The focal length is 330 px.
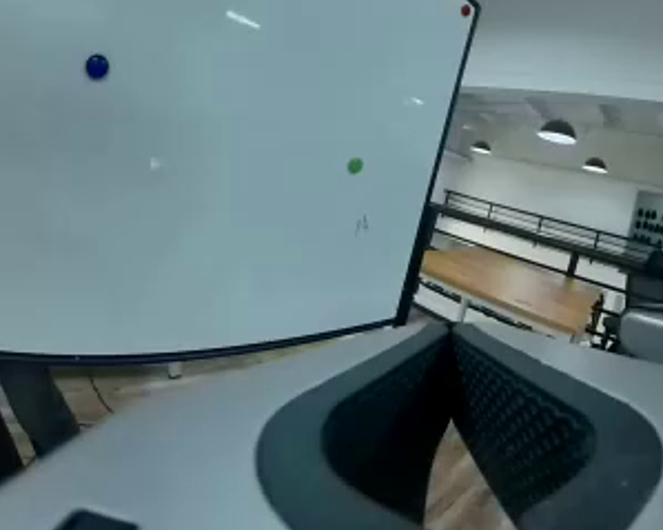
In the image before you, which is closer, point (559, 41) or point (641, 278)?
point (641, 278)

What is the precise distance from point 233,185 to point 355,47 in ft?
1.041

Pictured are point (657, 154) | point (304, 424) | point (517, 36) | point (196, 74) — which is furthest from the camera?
point (657, 154)

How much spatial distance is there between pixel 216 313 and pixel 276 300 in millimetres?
109

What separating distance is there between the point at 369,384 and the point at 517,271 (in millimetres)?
2217

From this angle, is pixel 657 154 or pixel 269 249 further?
pixel 657 154

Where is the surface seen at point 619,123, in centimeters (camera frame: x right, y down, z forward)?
(449.5, -205.5, 362.6)

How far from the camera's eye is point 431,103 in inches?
26.62

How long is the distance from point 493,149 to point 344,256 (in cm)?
537.6

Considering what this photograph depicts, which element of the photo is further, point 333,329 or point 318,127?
point 333,329

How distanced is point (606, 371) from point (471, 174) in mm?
5812

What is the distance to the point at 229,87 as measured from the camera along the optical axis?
45.7cm

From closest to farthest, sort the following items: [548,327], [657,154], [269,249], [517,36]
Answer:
[269,249] < [548,327] < [517,36] < [657,154]

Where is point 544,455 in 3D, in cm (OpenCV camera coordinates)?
(4.4, 4.8, 6.7)

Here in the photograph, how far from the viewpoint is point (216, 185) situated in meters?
0.513

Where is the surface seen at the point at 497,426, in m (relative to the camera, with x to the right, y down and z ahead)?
(0.041, 0.047, 0.085)

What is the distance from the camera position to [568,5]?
1.663 meters

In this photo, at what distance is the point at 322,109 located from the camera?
0.549 m

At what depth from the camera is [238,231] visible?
22.16 inches

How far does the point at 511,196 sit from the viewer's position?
4.996 metres

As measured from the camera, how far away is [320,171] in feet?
1.969

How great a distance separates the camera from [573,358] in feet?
0.246

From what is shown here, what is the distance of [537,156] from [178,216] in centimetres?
575.6
